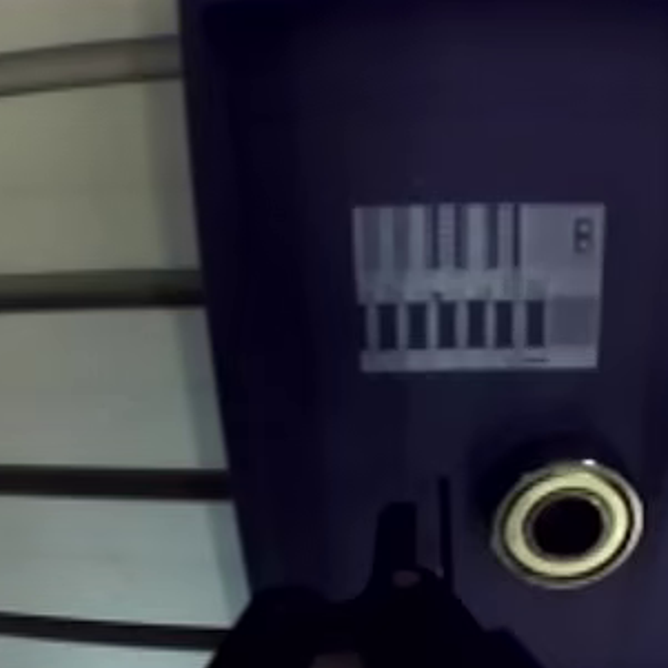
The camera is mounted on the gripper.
Query: What's the end-to-end length of the white barred label near (478, 287) in inches? A rough figure will do. Reply in plain English.
Result: The estimated length of the white barred label near (478, 287) is 2 inches.
Query: Report the depth value at the dark rectangular tray near (296, 329). Give it in inches. A rough figure will do. Reply in plain English.
Result: Along the camera's viewing axis, the dark rectangular tray near (296, 329) is 7 inches out.
Query: Depth estimate for the white barred label near (478, 287), please. Give it in inches. A rough figure will do. Reply in plain English.
Result: Looking through the camera, the white barred label near (478, 287) is about 7 inches away.
Query: what is distance between the dark rectangular tray near (296, 329) and the bearing near (567, 522)
Give it in inches. A rough figure will do. Reply in plain English.
Result: The segment joining the dark rectangular tray near (296, 329) and the bearing near (567, 522) has a length of 3 inches.
